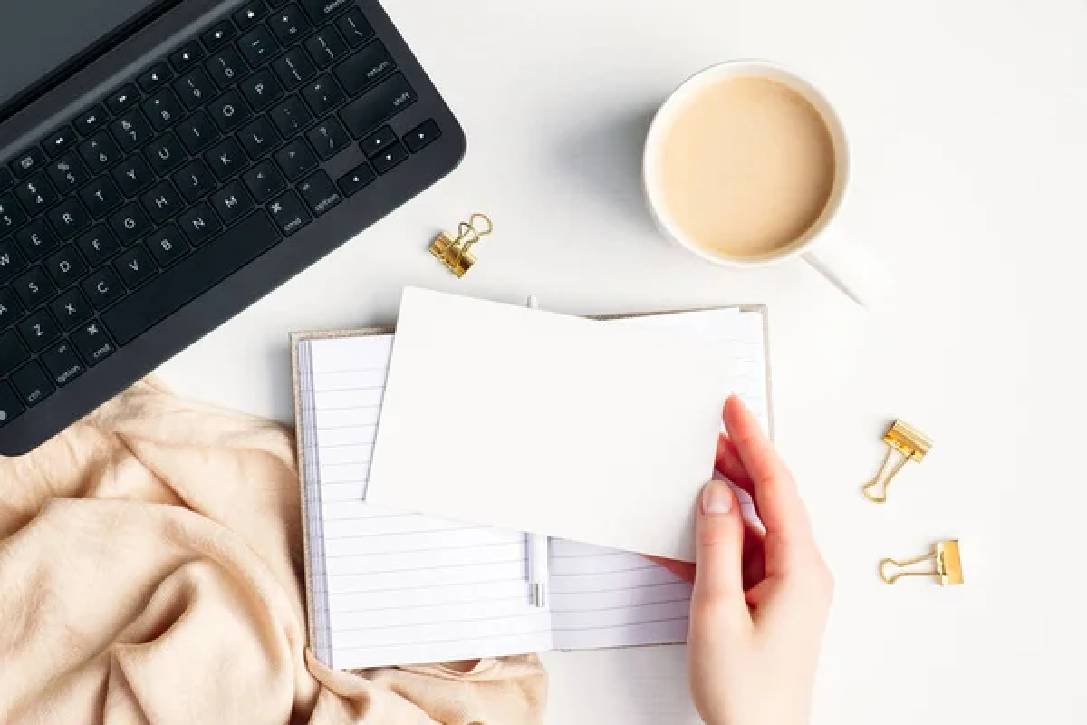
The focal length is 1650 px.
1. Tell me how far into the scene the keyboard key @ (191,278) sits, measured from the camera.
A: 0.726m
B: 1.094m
A
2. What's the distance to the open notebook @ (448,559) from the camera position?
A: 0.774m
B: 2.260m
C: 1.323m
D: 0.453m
A
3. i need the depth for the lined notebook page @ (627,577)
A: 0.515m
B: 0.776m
B
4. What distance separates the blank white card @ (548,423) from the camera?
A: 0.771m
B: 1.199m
A
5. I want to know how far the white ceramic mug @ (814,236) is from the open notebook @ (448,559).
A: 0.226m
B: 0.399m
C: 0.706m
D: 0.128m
A
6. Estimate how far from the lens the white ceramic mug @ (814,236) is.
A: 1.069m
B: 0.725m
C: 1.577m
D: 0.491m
B
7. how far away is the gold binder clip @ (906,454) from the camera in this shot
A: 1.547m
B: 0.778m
B
